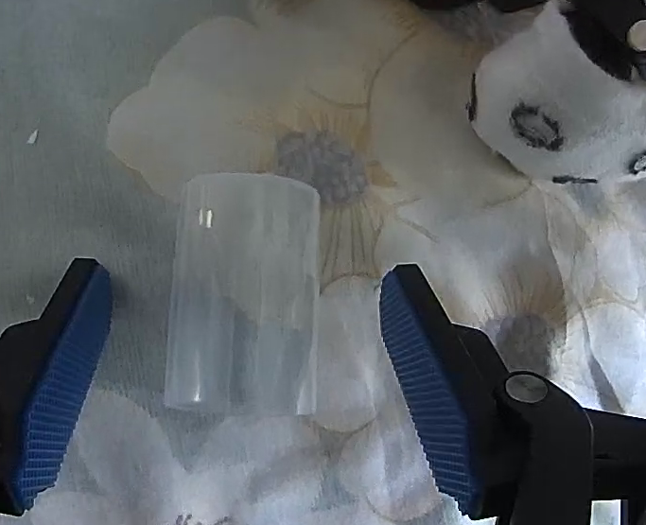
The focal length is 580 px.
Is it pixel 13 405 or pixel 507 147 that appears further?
pixel 507 147

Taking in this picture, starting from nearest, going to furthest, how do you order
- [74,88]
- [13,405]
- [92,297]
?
[13,405]
[92,297]
[74,88]

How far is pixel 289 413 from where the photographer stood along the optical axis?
141mm

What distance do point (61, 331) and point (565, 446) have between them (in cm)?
8.2

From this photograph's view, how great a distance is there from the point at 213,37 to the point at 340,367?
9.6 centimetres

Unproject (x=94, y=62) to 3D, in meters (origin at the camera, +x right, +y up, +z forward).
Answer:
(-0.062, 0.053, 0.144)

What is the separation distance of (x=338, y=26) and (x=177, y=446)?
0.400ft

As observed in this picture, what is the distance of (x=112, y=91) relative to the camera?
0.144 meters

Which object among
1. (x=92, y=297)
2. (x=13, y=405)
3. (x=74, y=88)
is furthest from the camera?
(x=74, y=88)

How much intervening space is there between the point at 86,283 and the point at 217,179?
44 mm

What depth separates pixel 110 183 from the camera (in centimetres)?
14.0

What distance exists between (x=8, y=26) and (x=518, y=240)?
0.160 m

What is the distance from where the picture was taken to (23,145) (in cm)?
13.6

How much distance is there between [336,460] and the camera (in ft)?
0.466

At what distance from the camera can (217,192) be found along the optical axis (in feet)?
0.465

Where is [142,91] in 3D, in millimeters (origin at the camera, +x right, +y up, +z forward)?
(-48, 45, 146)

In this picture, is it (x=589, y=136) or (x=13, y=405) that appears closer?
(x=13, y=405)

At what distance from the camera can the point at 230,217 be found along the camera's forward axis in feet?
0.467

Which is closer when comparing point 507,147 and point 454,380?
point 454,380

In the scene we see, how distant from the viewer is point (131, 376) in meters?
0.134

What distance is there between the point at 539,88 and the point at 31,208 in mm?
130

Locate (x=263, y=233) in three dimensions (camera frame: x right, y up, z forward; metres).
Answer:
(-0.015, 0.007, 0.144)

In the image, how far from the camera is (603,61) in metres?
0.117
